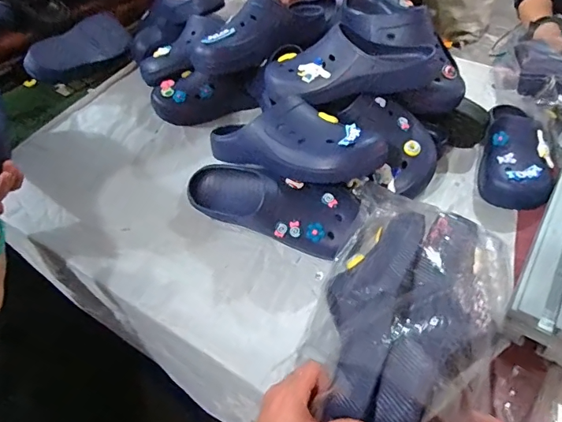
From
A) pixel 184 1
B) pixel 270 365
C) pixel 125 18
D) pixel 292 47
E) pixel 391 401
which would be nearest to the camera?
pixel 391 401

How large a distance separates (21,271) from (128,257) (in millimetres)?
138

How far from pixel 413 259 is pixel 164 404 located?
19.19 inches

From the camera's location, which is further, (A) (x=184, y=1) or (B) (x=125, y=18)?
(B) (x=125, y=18)

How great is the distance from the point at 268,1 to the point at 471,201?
1.695 ft

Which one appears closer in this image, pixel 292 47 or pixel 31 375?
pixel 31 375

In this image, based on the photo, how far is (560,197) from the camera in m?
0.67

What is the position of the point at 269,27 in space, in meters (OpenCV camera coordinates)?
(-0.021, -0.350, 0.830)

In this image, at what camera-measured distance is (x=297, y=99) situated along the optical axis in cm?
66.8

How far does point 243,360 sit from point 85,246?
29.8 centimetres

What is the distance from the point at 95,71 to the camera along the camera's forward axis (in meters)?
1.02

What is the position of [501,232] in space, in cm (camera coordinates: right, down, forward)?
(34.8, 3.3, 69.6)

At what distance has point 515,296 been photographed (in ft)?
1.77

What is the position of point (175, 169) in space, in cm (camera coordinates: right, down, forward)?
(-19.5, -7.6, 80.6)

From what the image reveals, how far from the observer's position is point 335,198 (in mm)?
630

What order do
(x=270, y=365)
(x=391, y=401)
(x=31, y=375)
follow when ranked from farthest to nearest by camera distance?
1. (x=31, y=375)
2. (x=270, y=365)
3. (x=391, y=401)

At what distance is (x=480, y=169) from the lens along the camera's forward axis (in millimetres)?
780

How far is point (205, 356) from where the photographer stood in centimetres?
56.4

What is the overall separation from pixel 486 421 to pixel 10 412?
0.60 metres

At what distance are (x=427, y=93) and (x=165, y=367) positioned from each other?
2.025ft

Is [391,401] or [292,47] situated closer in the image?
[391,401]

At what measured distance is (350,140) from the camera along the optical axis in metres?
0.59

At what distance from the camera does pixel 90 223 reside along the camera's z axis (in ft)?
2.25
